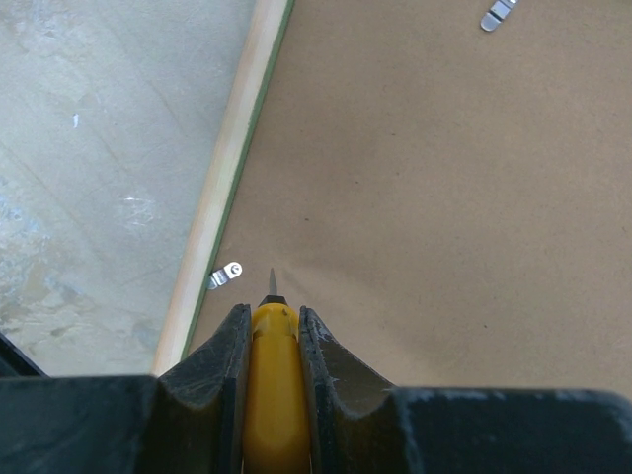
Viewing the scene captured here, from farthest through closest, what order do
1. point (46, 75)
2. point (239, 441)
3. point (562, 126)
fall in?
point (46, 75)
point (562, 126)
point (239, 441)

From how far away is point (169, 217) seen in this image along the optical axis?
0.244 metres

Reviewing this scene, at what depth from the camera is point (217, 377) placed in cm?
8.2

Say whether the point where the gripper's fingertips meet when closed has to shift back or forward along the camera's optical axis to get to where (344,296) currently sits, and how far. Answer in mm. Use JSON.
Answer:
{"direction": "forward", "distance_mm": 84}

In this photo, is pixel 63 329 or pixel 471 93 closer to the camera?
pixel 471 93

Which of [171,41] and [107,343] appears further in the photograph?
[107,343]

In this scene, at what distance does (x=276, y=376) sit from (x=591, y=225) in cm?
18.8

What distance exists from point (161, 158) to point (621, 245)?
243 mm

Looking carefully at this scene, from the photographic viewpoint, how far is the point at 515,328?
0.744 ft

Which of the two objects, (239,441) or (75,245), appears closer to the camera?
(239,441)

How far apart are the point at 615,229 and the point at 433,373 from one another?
0.373ft

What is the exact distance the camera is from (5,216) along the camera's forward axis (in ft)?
0.829

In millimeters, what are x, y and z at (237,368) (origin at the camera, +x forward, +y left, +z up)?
(88, 16, -27)

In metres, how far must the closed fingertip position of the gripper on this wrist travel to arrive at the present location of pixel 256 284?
0.090

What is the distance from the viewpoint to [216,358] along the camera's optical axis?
0.301ft

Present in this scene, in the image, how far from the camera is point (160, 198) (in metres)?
0.243

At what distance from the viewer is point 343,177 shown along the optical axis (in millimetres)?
224

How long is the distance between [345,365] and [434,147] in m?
0.155

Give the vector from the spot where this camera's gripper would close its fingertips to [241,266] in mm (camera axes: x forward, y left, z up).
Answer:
(87, 28, 12)

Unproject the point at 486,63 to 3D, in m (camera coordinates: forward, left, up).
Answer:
(0.212, -0.081, 0.083)

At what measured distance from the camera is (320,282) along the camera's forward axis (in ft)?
0.760

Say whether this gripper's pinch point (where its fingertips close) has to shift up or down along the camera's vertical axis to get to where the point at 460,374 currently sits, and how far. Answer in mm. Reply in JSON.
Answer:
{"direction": "down", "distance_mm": 45}

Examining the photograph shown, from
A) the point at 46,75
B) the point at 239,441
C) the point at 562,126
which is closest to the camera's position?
the point at 239,441

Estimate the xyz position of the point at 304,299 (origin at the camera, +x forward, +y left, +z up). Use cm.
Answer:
(23.4, 0.7, -3.4)

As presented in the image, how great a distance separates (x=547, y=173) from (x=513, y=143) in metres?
0.022

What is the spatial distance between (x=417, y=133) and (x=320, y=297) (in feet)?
0.321

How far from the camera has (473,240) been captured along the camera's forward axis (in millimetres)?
223
